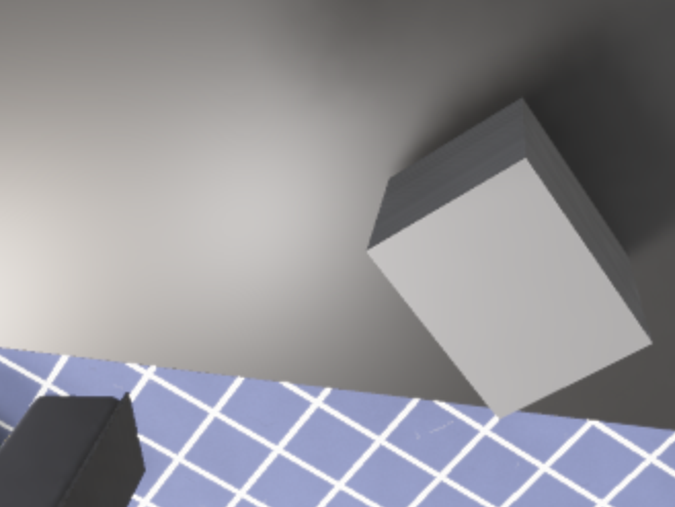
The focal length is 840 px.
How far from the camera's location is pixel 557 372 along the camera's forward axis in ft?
0.551

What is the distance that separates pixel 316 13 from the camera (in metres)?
0.176

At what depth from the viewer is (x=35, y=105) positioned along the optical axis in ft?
0.653

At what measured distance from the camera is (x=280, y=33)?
0.590ft

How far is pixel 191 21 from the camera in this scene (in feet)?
0.598

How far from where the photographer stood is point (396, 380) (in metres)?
0.219

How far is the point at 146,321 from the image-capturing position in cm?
22.3

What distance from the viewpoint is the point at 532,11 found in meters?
0.167

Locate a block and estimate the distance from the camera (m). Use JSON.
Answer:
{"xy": [507, 261], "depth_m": 0.158}
